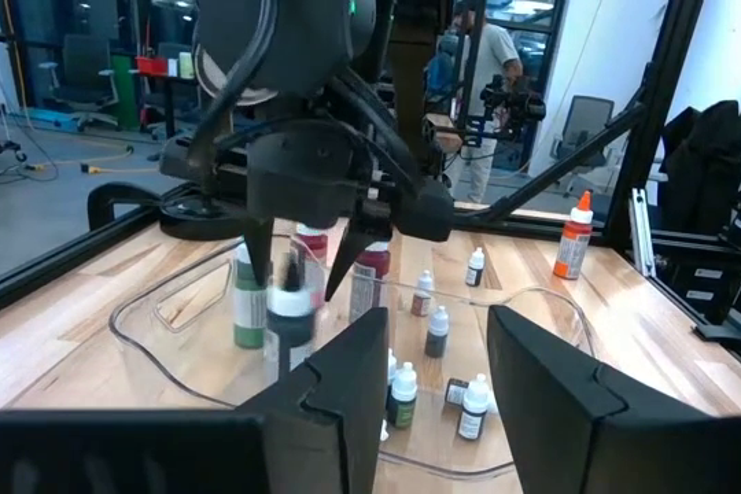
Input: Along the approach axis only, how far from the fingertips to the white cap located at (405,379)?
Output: Around 17.0 cm to go.
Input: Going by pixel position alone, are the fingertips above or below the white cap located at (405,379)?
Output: In the shot, the fingertips are above the white cap located at (405,379).
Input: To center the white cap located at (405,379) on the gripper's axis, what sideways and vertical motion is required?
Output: Move 0.8 cm left and 13.8 cm down.
